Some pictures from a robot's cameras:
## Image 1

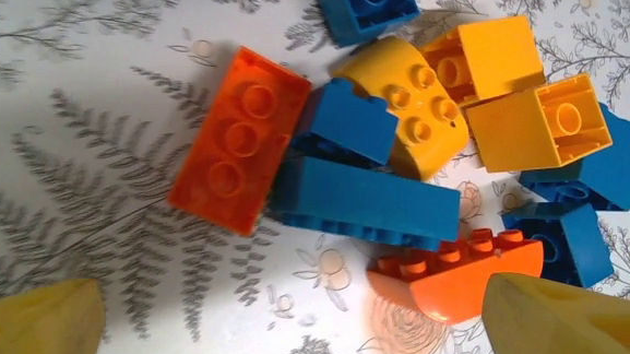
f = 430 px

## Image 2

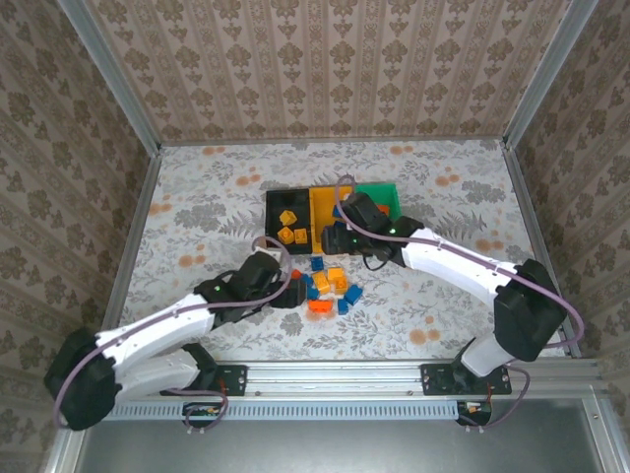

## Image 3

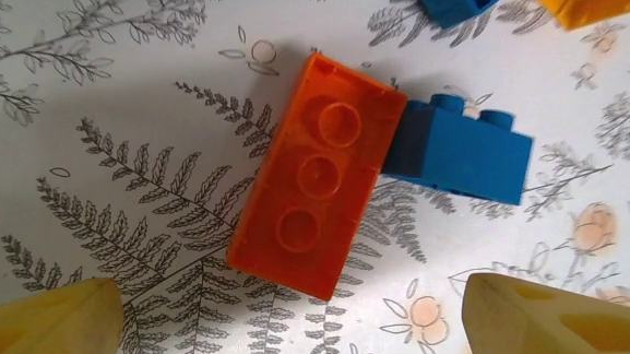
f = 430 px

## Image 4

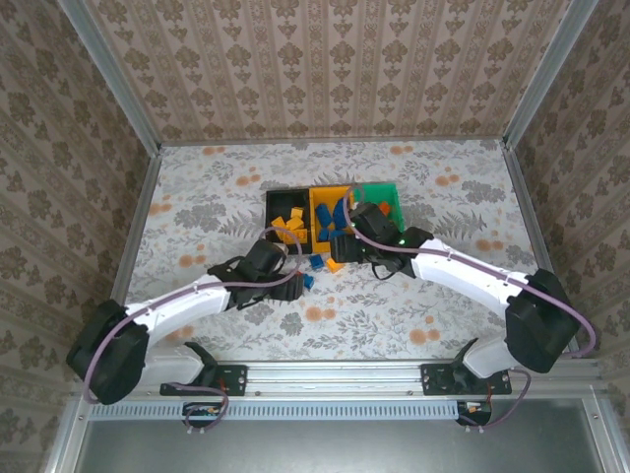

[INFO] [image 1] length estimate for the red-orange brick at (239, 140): 2.5 inches
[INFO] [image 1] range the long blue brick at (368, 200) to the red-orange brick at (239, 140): 2.0 inches
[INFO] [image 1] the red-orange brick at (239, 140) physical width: 1.3 inches
